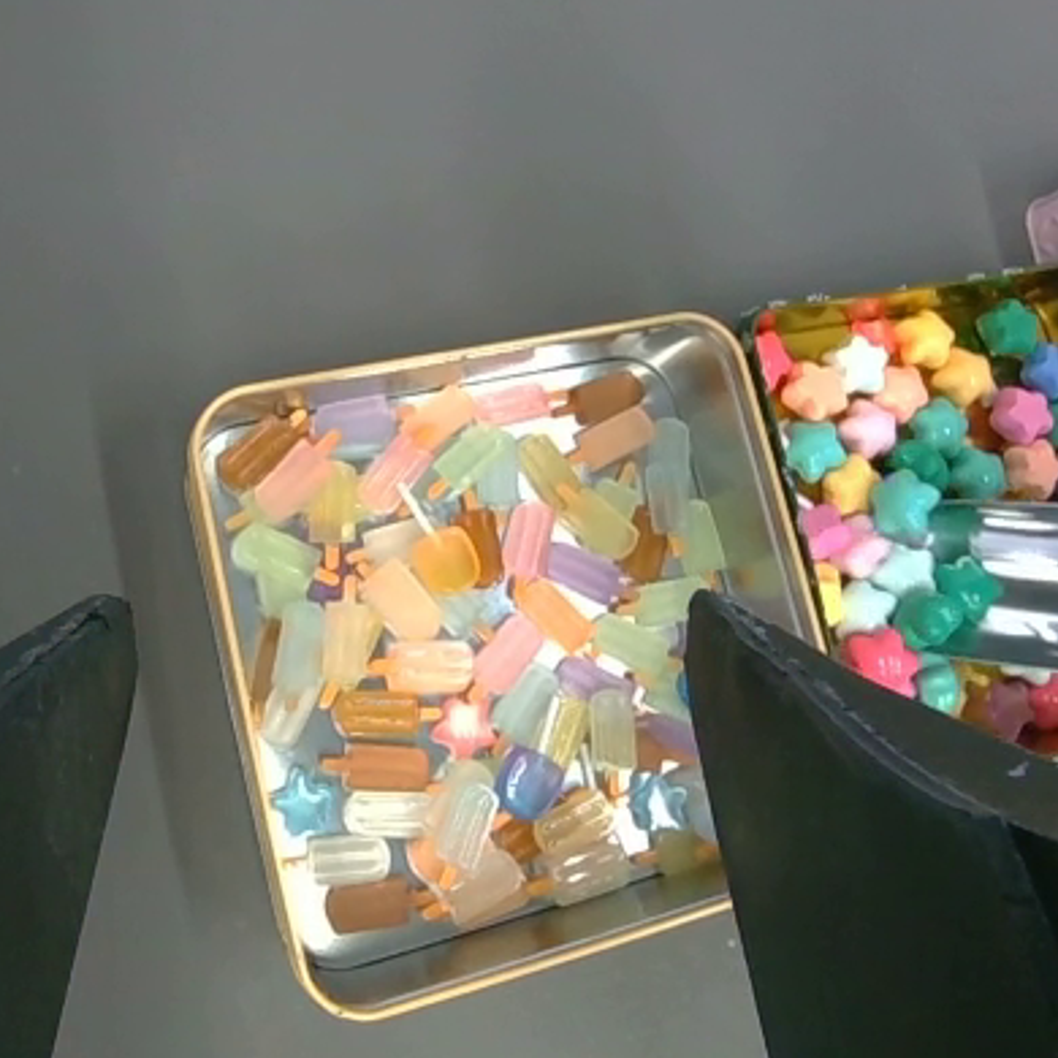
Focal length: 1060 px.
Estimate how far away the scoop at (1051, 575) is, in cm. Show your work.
Real size ≈ 5.4 cm
Endpoints: (1051, 503), (1051, 668)
Apparent size = 668 - 503 = 165 px
Distance = focal length · real size / apparent size = 1060 · 5.4 / 165 = 34.7 cm
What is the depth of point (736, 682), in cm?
12.3
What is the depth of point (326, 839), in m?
0.338
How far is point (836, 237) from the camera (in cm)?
42.7
